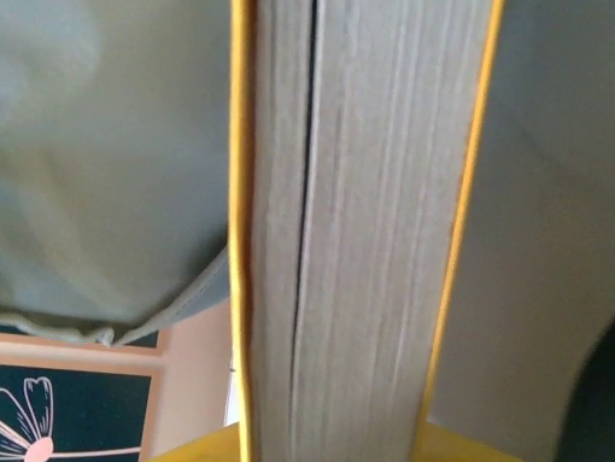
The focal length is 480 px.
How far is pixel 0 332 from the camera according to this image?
66.2 centimetres

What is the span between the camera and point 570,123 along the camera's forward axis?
0.21 m

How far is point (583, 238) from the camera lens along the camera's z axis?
0.20 metres

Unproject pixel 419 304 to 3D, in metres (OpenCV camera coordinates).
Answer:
(0.012, 0.008, 0.049)

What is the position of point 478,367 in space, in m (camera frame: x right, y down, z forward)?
(0.086, 0.069, 0.234)

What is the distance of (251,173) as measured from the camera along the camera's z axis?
0.05m

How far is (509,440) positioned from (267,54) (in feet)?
0.73

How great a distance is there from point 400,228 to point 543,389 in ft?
0.63

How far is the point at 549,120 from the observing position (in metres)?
0.21

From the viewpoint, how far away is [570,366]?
0.633 feet

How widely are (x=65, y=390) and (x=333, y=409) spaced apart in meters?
0.74

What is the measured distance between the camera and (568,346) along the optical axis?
0.641 ft

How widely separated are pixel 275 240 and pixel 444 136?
0.02 metres

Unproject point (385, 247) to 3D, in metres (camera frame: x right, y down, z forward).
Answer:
(0.008, 0.002, 0.049)

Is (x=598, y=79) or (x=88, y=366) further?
(x=88, y=366)

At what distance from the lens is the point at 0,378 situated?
25.45 inches

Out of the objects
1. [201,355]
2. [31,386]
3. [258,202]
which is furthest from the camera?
[201,355]

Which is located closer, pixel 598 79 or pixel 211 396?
pixel 598 79

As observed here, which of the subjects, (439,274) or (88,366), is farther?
(88,366)

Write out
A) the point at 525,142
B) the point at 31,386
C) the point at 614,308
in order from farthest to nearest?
the point at 31,386 > the point at 525,142 > the point at 614,308

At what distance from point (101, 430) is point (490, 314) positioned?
25.00 inches

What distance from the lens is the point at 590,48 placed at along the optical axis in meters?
0.20

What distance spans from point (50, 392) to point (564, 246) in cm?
69.6
